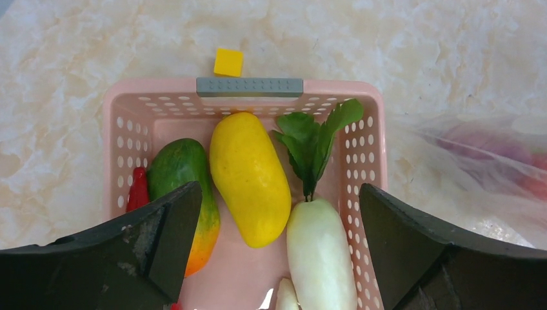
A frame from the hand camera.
Please estimate the fingertips' distance from the red chili @ <139, 198>.

12.7 cm.

In order to align with the yellow mango, should the arm translate left or right?

Left.

In gripper-forward terms, how far away is the pink basket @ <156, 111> from the tips?

10.6 cm.

Where along the depth axis is the yellow mango, counting from the camera?

23.2 cm.

